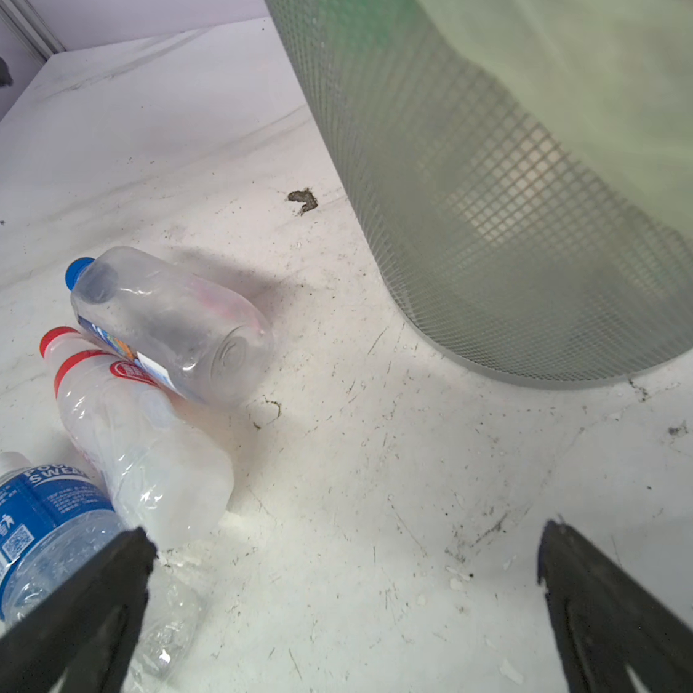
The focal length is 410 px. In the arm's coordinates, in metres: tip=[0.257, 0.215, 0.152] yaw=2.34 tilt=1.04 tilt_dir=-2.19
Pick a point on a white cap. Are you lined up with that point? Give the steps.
White cap: pixel (8, 463)
Spot straight below the gripper: (422, 571)
Offset right in the picture: about -0.237 m
Offset up in the picture: about 0.050 m
Picture right, in the arm's axes = (cos(yaw), sin(yaw)) = (cos(2.34), sin(2.34)) = (-0.696, 0.718)
Picture up, in the arm's axes = (-sin(yaw), cos(yaw)) = (-0.718, -0.696)
Move = offset right * picture right + offset up * picture up = -0.237 * (-0.696, 0.718) + 0.050 * (-0.718, -0.696) = (0.129, -0.205) m
Goal = tip + move = (0.257, 0.215) + (0.129, -0.205) = (0.386, 0.010) m
Length of the move = sqrt(0.129^2 + (-0.205)^2) = 0.242 m
Lined up (within 0.02 m)? 0.242 >= 0.02, so no
